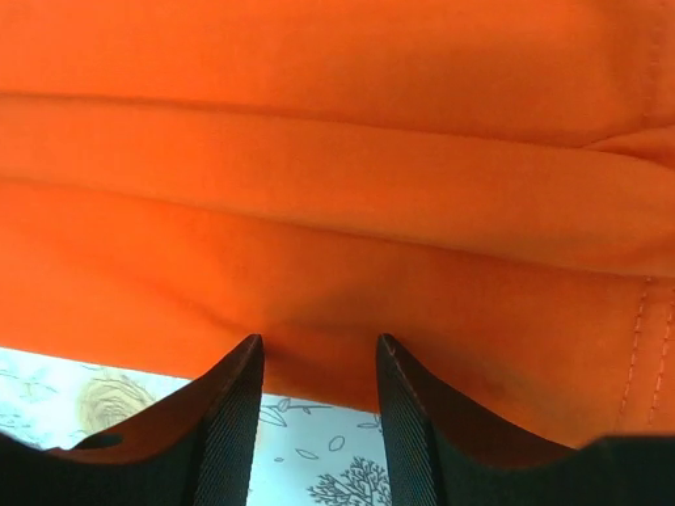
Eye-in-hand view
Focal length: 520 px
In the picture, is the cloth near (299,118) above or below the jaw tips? above
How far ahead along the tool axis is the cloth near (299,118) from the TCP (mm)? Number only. 39
